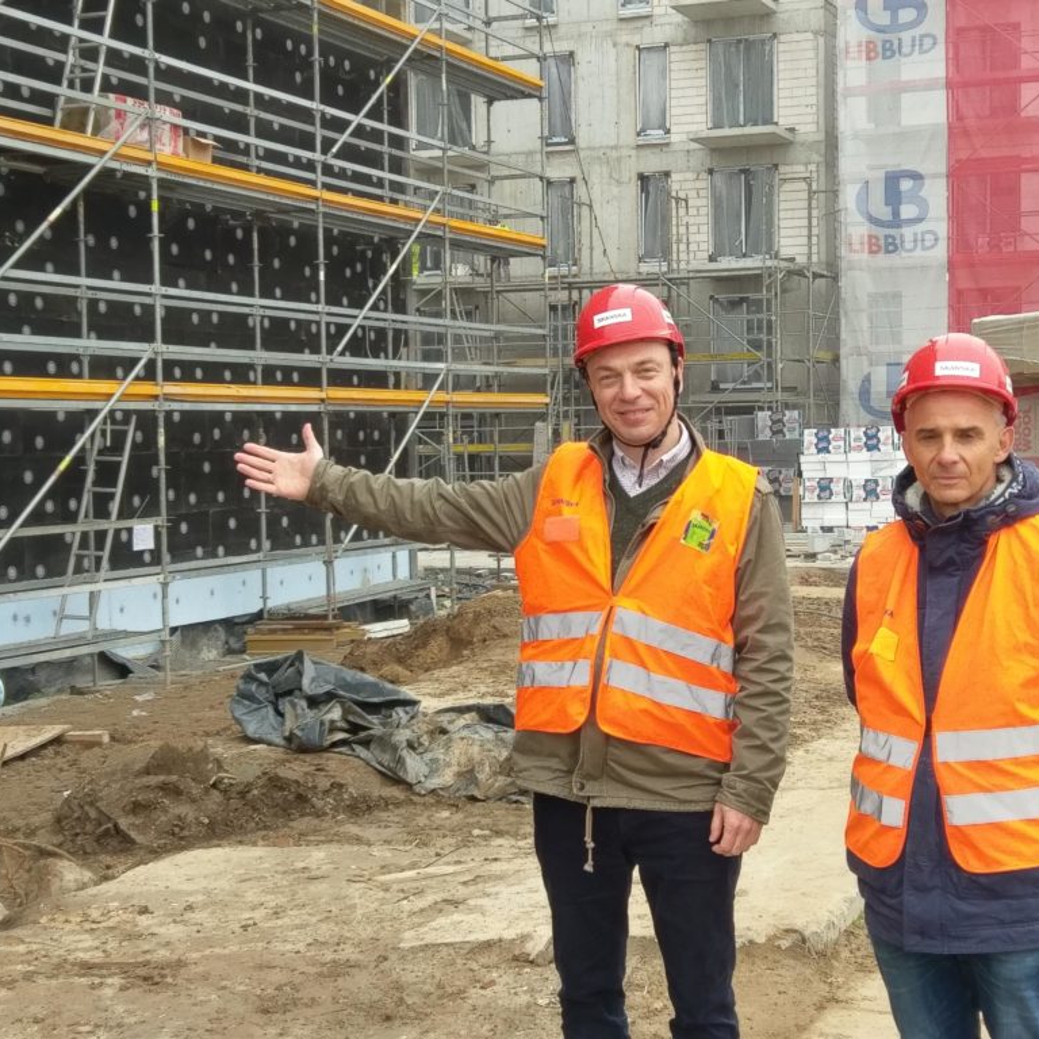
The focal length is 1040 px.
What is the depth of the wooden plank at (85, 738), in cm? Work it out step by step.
Endpoints: (61, 737), (110, 737)
Physical size ~ 33.6 cm
Apparent size = 110 - 61 = 49 px
Depth = focal length * physical size / apparent size = 1040 * 33.6 / 49 = 713.1 cm
